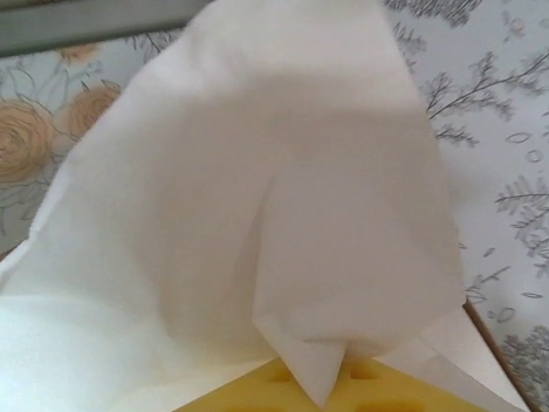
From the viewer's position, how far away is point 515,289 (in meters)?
0.19

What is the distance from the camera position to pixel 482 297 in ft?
0.64

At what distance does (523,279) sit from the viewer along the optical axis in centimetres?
19.4

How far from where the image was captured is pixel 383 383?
7.4cm

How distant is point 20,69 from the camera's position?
0.22 m

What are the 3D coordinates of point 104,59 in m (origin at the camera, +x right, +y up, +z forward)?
(-0.079, 0.069, 0.220)

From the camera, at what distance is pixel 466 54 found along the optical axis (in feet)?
0.70

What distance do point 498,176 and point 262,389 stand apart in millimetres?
171

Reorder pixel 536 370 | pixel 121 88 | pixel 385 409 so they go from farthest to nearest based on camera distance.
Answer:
pixel 121 88, pixel 536 370, pixel 385 409

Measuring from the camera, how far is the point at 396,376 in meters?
0.08

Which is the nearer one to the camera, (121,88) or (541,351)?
(541,351)

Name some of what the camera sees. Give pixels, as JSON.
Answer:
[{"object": "single white napkin", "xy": [253, 190]}]

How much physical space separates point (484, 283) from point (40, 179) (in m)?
0.20

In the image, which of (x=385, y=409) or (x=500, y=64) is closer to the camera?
(x=385, y=409)

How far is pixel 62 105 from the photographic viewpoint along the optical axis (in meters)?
0.21

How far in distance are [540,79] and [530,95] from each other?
1.0 centimetres

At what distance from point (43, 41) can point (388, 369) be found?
0.22 m

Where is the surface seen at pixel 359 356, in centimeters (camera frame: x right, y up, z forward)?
(1.6, -2.7, 8.2)
